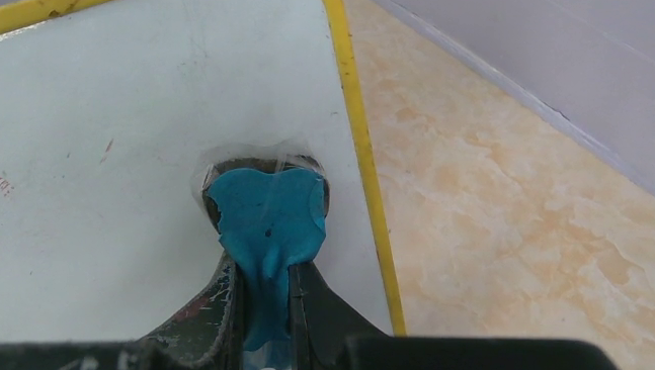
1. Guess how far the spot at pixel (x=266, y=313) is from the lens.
118mm
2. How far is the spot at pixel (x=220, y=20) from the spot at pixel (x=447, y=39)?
369mm
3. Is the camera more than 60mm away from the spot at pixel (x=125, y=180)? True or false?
True
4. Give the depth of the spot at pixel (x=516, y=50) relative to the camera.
407mm
